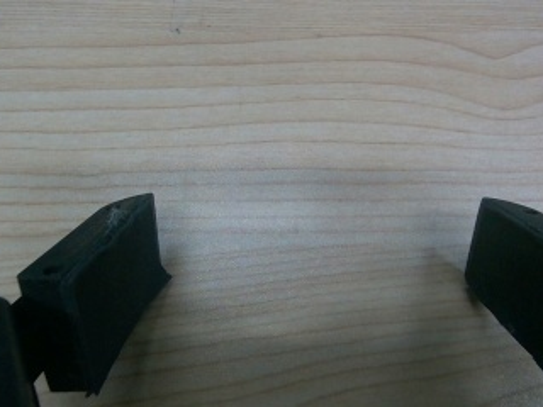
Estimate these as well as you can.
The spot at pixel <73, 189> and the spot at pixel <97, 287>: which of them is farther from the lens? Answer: the spot at pixel <73, 189>
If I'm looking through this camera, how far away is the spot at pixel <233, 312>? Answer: 9.7 centimeters
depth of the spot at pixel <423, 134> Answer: 12.1 centimeters
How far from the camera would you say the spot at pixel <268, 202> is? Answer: 11.1 centimeters
